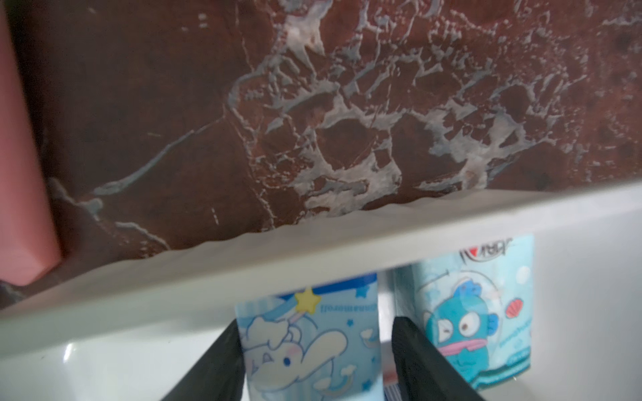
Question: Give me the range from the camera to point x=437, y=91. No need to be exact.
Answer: 10 cm.

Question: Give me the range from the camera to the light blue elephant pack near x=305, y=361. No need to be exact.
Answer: 8 cm.

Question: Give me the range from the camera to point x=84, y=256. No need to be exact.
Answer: 9 cm.

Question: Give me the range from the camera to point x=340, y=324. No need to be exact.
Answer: 8 cm.

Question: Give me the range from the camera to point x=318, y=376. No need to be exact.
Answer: 8 cm.

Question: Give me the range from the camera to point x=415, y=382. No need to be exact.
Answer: 8 cm.

